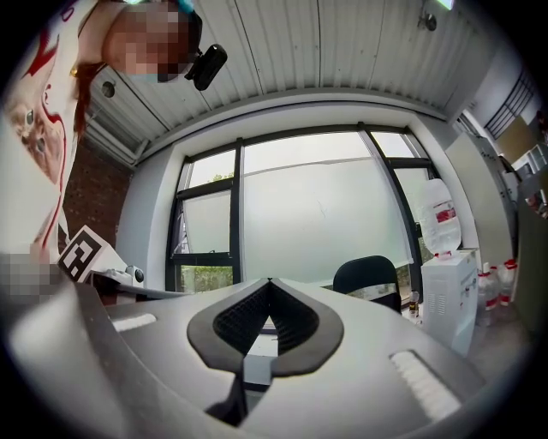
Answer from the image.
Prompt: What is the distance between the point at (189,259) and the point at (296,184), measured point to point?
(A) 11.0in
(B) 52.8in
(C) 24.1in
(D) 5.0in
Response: B

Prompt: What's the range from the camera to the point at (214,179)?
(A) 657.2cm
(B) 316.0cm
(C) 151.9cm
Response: C

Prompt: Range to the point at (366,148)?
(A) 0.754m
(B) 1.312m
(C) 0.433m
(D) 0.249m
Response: B

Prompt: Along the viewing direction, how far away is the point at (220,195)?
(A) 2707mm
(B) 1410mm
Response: B

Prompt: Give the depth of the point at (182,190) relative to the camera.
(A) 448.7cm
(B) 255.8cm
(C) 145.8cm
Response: C

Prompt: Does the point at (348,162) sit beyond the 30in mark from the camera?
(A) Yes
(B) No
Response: A

